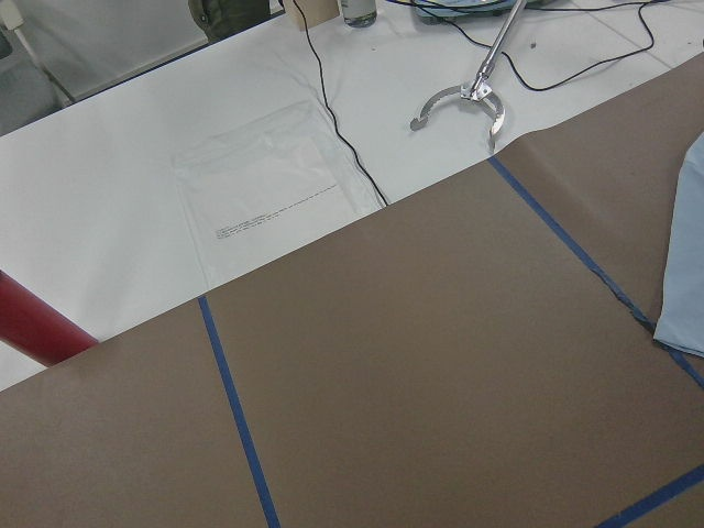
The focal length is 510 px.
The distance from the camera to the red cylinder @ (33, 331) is 596 mm.
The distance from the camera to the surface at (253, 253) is 768 mm.
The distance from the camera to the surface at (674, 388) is 465 mm.
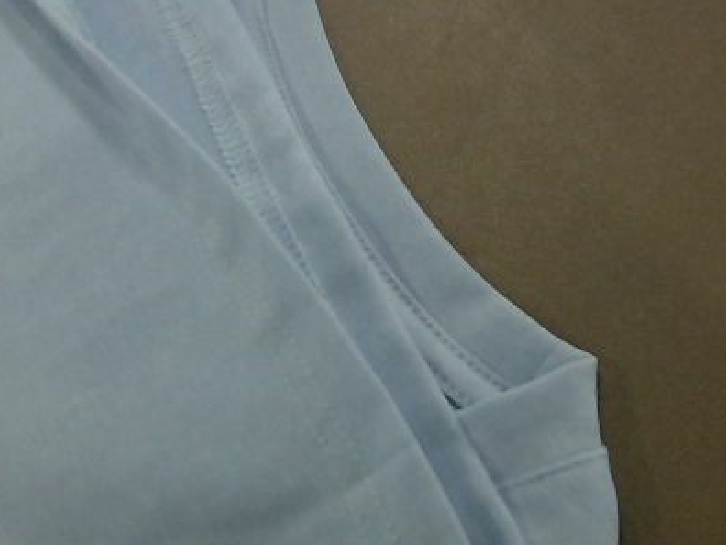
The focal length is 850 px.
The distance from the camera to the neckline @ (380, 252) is 202 mm.
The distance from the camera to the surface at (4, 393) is 211 mm.
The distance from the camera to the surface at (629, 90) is 202 mm.
